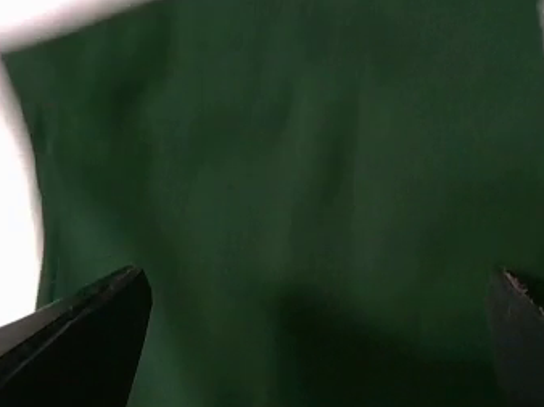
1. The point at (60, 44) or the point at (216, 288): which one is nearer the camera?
The point at (216, 288)
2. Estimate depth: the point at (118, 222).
8.9 inches
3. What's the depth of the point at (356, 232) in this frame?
7.2 inches
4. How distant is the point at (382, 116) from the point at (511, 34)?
1.6 inches
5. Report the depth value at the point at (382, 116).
7.2 inches
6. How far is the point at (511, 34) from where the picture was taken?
6.5 inches
